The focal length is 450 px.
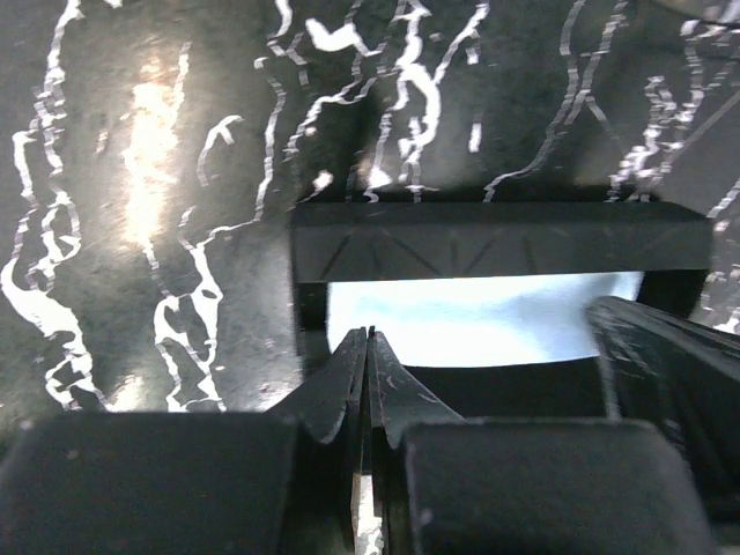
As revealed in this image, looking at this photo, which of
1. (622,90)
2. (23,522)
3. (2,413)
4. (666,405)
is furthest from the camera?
(2,413)

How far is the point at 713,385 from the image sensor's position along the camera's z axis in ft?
0.435

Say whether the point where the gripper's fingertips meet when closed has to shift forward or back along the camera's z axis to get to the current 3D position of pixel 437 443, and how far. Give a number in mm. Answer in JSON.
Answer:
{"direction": "back", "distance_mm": 116}

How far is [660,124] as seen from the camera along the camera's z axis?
0.178 m

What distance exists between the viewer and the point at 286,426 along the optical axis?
0.034 metres

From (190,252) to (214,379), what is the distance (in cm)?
6.3

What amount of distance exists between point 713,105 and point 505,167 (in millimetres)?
87

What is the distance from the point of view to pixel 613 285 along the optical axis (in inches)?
7.68

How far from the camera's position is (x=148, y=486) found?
0.101ft

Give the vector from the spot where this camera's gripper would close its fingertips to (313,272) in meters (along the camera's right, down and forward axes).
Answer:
(-0.018, -0.022, 0.003)

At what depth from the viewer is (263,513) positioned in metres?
0.030

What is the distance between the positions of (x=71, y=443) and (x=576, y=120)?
0.614 feet

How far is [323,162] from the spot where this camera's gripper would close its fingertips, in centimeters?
6.7

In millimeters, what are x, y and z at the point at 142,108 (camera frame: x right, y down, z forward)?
(-76, -58, 149)

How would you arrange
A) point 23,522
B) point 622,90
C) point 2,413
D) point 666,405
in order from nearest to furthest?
point 23,522 → point 666,405 → point 622,90 → point 2,413

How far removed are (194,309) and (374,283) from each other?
0.245 ft

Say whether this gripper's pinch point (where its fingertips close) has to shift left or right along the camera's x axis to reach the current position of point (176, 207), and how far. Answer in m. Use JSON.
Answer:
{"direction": "left", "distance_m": 0.070}

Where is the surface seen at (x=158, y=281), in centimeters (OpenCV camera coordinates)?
(-8.4, 0.0, 17.8)

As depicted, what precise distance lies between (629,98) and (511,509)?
18.8 centimetres

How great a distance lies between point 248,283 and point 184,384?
0.059 metres

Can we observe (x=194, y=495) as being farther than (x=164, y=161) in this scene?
No

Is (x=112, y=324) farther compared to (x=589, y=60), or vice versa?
(x=112, y=324)

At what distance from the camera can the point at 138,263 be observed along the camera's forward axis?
6.80 inches

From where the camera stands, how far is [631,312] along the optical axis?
0.167 m

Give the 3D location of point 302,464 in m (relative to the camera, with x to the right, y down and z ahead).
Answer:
(-0.006, 0.015, 0.036)

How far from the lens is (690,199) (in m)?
0.195
